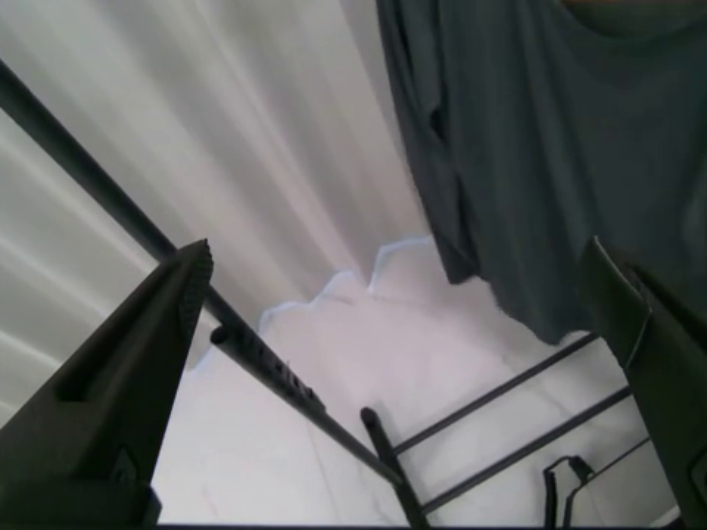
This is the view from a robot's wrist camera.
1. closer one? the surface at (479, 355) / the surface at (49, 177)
the surface at (49, 177)
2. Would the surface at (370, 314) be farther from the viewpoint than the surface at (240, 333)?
yes
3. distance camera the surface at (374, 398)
roughly 122.5 centimetres
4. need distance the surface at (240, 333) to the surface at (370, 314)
roughly 85.9 centimetres
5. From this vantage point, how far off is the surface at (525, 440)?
roughly 104.8 centimetres
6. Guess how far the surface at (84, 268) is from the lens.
roughly 112.0 centimetres
